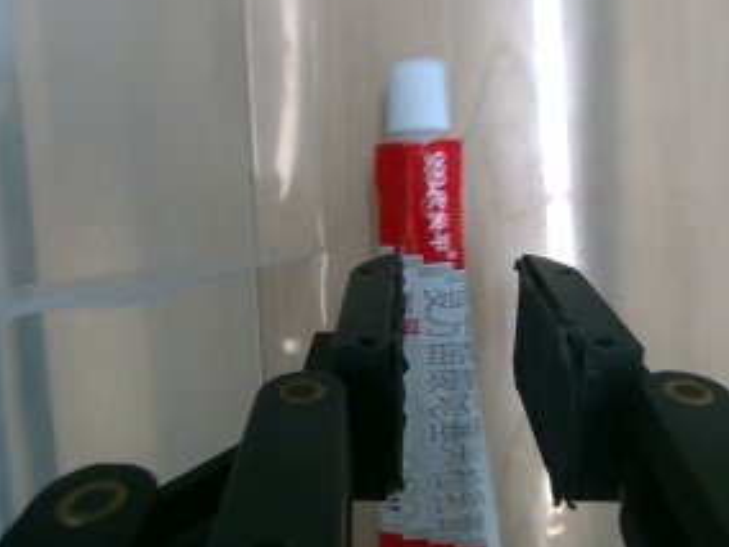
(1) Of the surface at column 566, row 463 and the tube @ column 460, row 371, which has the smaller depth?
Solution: The surface at column 566, row 463
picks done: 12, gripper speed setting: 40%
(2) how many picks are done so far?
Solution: 12 picks
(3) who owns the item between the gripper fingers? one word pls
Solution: Unknown
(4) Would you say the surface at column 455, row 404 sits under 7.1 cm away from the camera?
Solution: No
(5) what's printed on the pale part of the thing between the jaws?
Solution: It has dark Chinese characters running along its length.
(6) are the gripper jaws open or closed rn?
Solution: open
